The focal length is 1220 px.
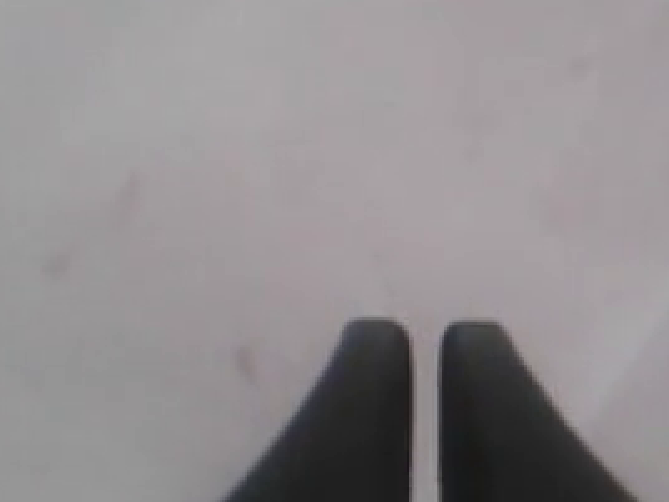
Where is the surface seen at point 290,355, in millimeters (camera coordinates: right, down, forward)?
(-6, 16, 189)

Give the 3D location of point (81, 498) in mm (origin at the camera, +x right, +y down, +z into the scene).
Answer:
(-36, 35, 185)

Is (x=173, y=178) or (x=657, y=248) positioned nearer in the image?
(x=173, y=178)

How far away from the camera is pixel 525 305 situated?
20.0 cm

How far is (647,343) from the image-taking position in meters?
0.21

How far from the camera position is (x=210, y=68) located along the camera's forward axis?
0.17 m

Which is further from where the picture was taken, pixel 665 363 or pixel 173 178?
pixel 665 363

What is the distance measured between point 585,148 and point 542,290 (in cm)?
2.5

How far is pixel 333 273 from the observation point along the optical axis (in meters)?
0.19

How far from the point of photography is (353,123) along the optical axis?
0.18 meters

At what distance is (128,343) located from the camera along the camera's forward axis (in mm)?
179

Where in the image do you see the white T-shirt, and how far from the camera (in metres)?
(395,1), 0.175 metres

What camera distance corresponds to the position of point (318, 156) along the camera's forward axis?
0.18 metres

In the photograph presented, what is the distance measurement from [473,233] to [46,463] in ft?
0.23

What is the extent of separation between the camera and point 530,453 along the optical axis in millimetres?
97

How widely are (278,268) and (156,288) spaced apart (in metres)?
0.02

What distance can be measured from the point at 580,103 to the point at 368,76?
0.120 ft
